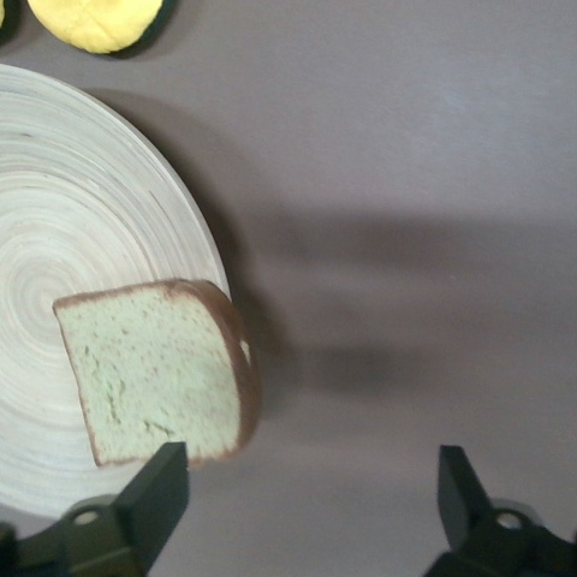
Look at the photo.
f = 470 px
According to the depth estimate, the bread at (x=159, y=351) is 27 cm from the camera.
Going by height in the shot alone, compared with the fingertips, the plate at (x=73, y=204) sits higher.
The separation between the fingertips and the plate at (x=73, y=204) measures 24 cm.
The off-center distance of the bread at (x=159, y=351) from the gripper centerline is 10 cm left.
